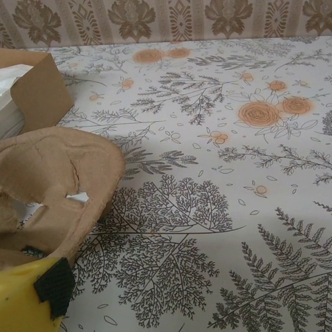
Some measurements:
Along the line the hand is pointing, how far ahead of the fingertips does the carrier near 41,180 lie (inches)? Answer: Roughly 4.4 in.
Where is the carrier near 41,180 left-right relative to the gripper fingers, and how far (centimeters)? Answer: 12.1 cm to the left.
